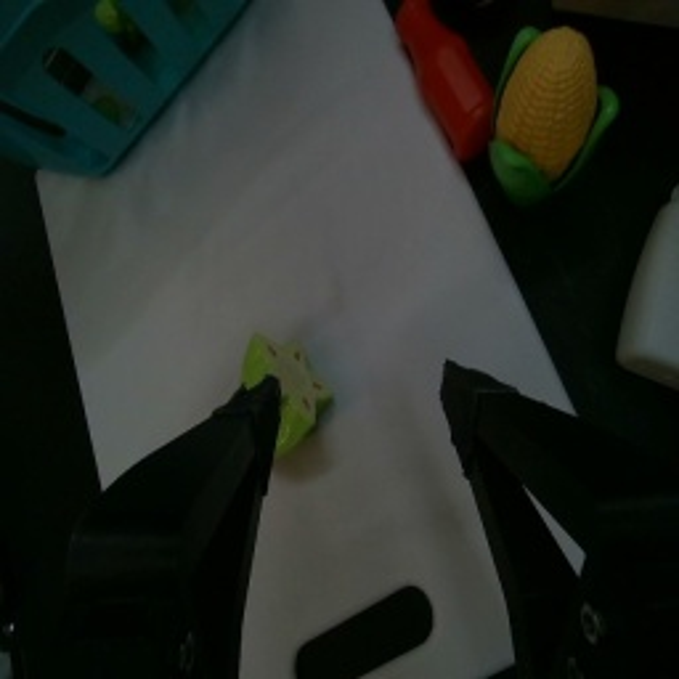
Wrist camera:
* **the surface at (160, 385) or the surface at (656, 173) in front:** surface at (656, 173)
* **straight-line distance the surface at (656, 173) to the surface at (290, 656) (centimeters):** 22.3
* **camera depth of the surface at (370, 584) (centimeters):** 18.1
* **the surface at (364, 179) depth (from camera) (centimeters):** 20.8
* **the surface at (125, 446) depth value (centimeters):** 22.9
